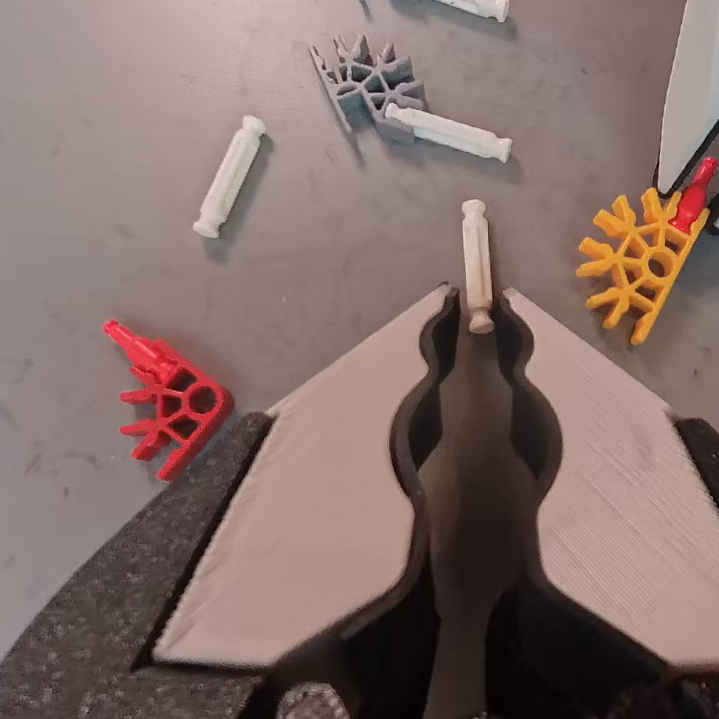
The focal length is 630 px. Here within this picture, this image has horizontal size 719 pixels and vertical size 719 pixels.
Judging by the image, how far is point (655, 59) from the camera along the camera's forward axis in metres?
0.160

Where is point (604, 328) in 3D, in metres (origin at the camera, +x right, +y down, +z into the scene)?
(0.061, -0.007, 0.145)

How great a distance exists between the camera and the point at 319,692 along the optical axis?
0.062 m

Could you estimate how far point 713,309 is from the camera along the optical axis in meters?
0.140

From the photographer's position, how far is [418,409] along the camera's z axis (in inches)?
3.92

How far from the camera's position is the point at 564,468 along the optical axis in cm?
8.4

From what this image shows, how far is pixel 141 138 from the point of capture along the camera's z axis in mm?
183

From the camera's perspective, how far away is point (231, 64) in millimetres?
185

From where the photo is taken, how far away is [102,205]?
0.590 ft

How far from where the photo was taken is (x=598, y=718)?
69mm
